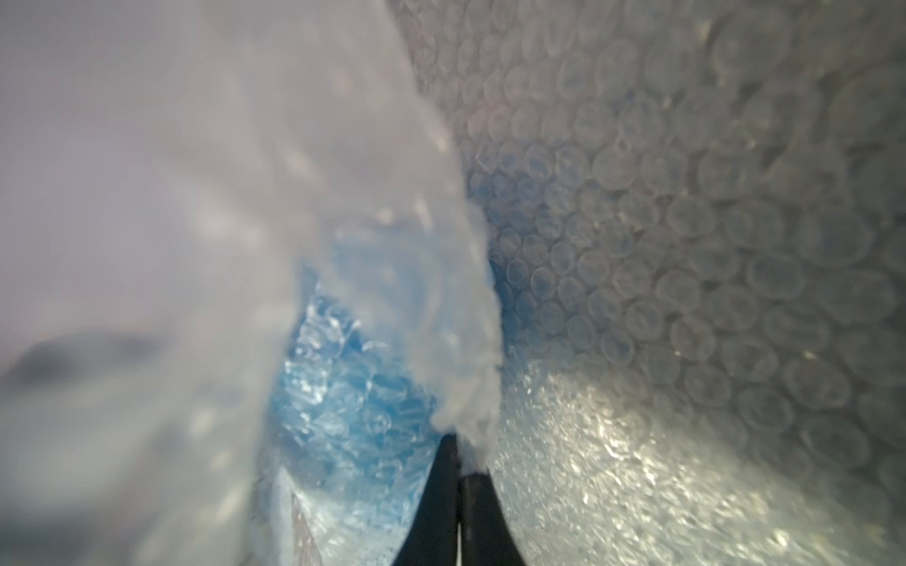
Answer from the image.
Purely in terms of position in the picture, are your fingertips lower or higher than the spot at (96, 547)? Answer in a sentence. In the picture, the fingertips appear higher than the spot at (96, 547).
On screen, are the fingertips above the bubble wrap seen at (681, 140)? No.
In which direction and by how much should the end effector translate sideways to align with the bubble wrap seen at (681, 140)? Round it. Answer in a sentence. The left/right displacement of the bubble wrap seen at (681, 140) relative to the tool tip is 5 cm to the right.
